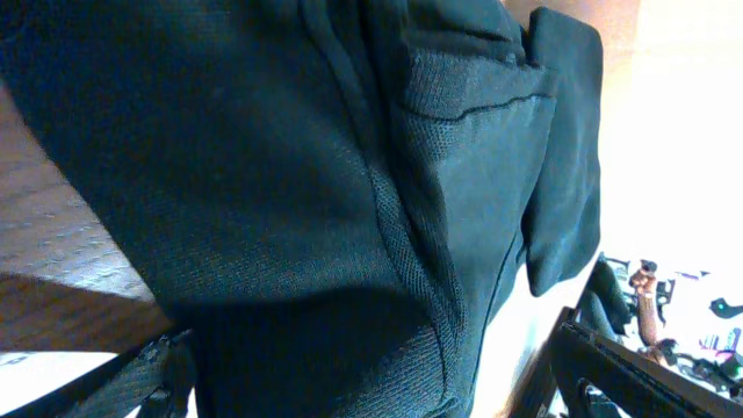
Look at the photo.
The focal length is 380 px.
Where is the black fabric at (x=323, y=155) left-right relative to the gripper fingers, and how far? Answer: 0.013 m to the left
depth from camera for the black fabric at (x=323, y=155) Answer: 0.103 m
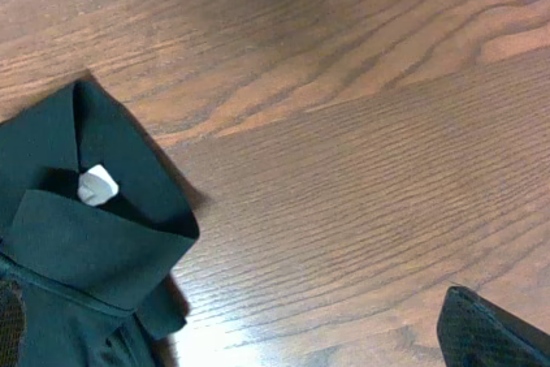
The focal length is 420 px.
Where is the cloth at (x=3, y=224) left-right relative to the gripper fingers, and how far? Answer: 0.160 m to the left
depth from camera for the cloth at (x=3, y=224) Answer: 0.293 m
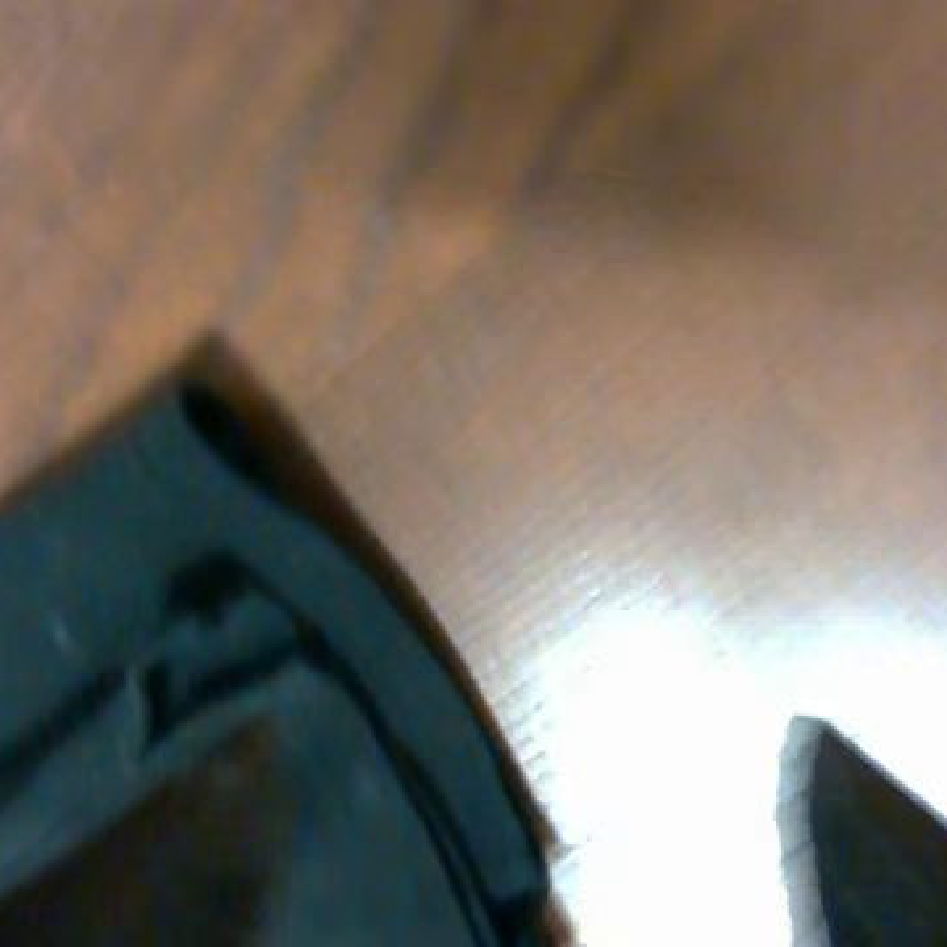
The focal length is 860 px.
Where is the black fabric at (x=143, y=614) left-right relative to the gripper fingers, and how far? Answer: 0.093 m to the left
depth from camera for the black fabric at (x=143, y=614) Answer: 0.201 m
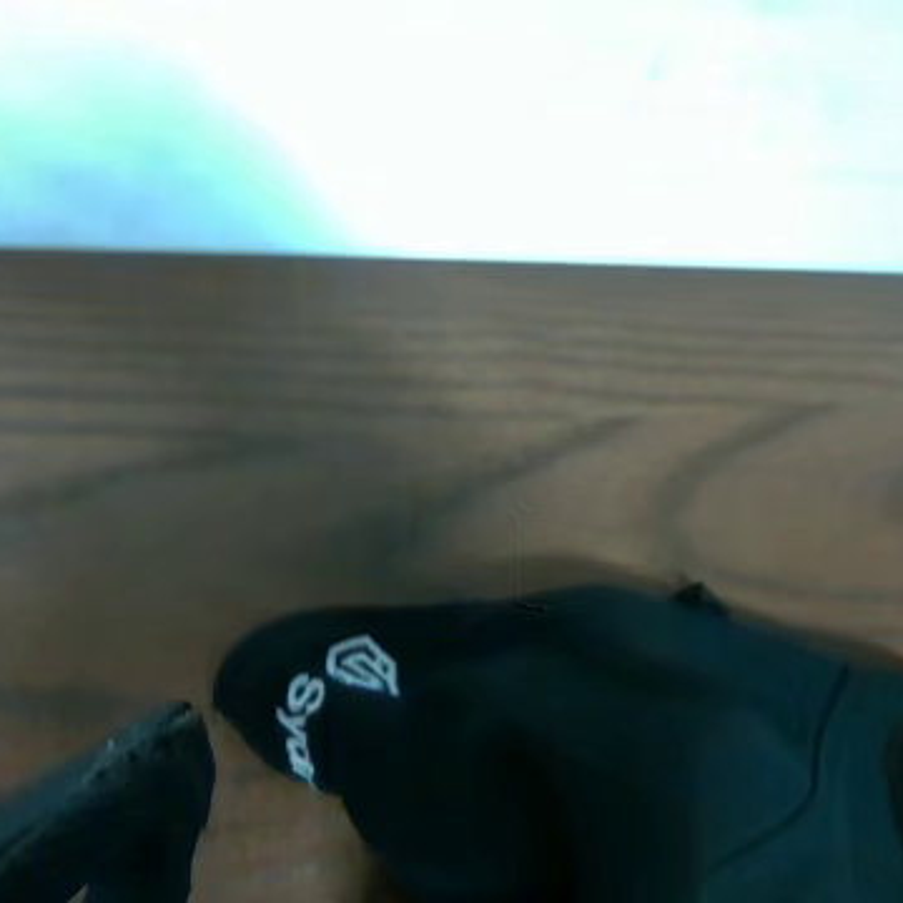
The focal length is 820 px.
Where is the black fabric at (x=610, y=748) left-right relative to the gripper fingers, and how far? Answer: 0.014 m to the right
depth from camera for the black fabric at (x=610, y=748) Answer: 0.188 m
